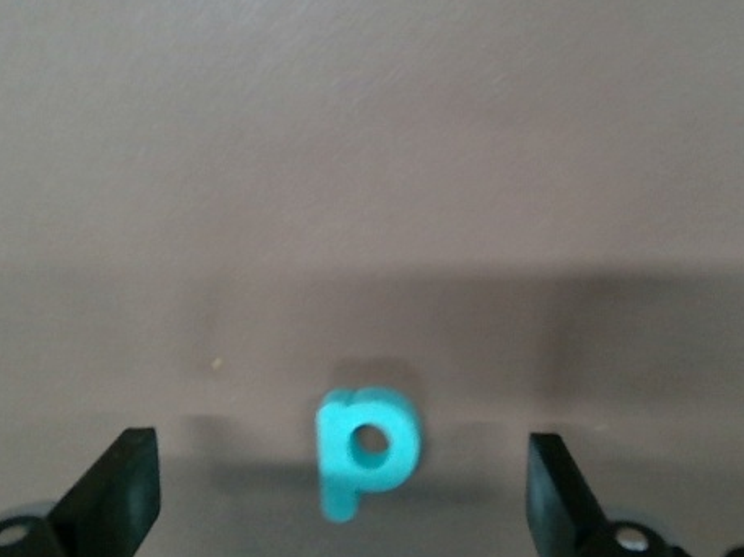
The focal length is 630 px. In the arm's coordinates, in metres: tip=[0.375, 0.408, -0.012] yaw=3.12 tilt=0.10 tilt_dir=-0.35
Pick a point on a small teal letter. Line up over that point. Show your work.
Small teal letter: pixel (350, 468)
Spot straight below the gripper: (348, 446)
Gap right in the image ≈ 0.002 m
Gap up in the image ≈ -0.001 m
Image right, in the arm's axes = (cos(yaw), sin(yaw)) = (cos(3.12), sin(3.12)) = (-1.000, 0.022)
Image up, in the arm's axes = (-sin(yaw), cos(yaw)) = (-0.022, -1.000)
Move = gap right × image right + gap up × image up = 0.002 × (-1.000, 0.022) + (-0.001) × (-0.022, -1.000) = (-0.002, 0.001) m
Target = tip + move = (0.375, 0.408) + (-0.002, 0.001) = (0.373, 0.409) m
Distance to move = √((-0.002)² + 0.001²) = 0.002 m
Lined up before the move (within 0.02 m)? 0.002 < 0.02, so yes
